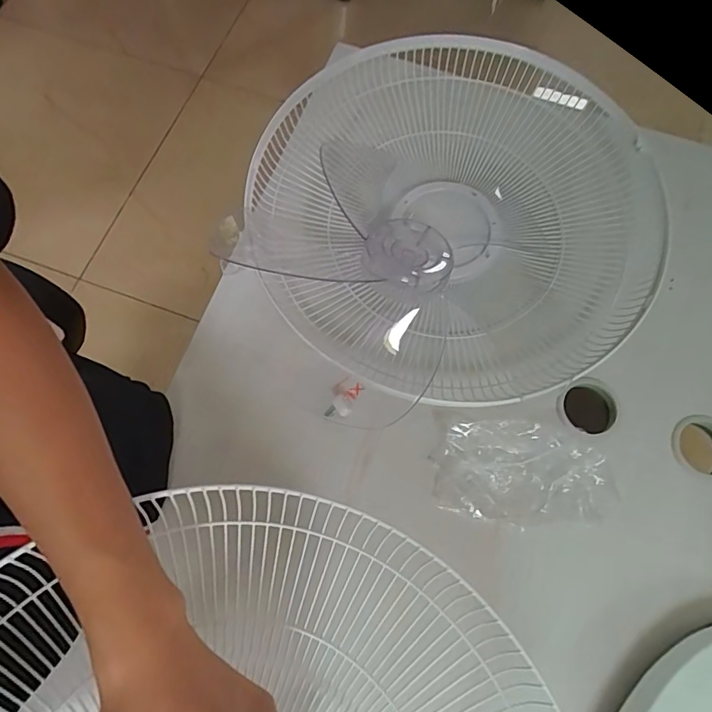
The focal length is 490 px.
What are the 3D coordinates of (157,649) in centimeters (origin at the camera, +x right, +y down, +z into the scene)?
(-10.4, 15.4, 25.9)

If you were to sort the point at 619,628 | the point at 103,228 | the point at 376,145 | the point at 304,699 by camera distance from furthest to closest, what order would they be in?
1. the point at 103,228
2. the point at 376,145
3. the point at 619,628
4. the point at 304,699

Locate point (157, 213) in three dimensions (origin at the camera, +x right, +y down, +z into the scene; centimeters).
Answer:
(-66.6, -47.9, 165.5)

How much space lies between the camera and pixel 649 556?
492 mm

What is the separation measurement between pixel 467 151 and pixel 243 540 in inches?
22.32

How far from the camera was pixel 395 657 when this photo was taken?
0.338 meters

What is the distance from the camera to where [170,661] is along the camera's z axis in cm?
26.0

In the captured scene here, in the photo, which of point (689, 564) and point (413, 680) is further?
point (689, 564)

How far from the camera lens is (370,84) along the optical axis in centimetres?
62.0

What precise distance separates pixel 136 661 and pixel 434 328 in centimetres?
42.0

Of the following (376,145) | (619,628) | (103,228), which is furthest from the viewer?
(103,228)

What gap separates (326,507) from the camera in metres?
0.333

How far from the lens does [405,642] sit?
0.340 metres

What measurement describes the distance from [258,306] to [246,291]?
2.0 cm

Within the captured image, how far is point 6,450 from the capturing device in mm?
271

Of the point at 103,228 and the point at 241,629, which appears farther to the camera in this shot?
the point at 103,228

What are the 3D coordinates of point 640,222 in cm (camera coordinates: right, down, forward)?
(31.1, -14.6, 53.8)

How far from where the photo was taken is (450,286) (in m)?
0.581

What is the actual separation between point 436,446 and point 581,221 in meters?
0.332

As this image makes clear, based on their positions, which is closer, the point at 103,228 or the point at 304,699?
the point at 304,699

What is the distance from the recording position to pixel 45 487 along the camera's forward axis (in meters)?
0.274

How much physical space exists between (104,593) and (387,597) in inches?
7.19

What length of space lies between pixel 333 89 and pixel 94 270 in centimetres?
136.8
